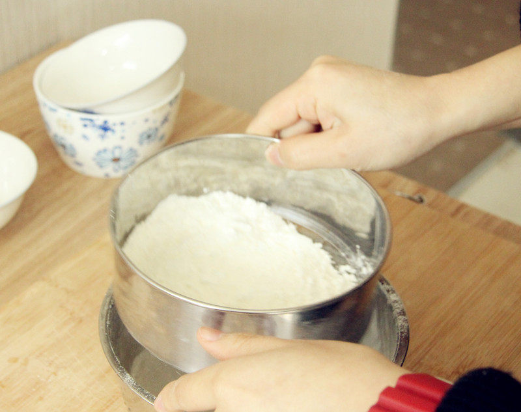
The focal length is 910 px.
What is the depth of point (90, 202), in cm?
71.4
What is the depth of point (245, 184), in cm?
64.1
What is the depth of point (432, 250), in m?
0.671
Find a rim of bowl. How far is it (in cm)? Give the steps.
Pixel: (236, 309)
Endpoints: (109, 219), (386, 256)
Size in the image = √((386 - 109)² + (256 - 219)²) = 279 px
Actual size ≈ 15.9 cm
Depth = focal length · actual size / size in the image = 910 · 15.9 / 279 = 51.9 cm
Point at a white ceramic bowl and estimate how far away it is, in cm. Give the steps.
Pixel: (107, 132)
Endpoints: (47, 131), (172, 132)
Size in the image = √((172 - 47)² + (132 - 131)²) = 125 px
Actual size ≈ 9.8 cm
Depth = focal length · actual size / size in the image = 910 · 9.8 / 125 = 71.3 cm
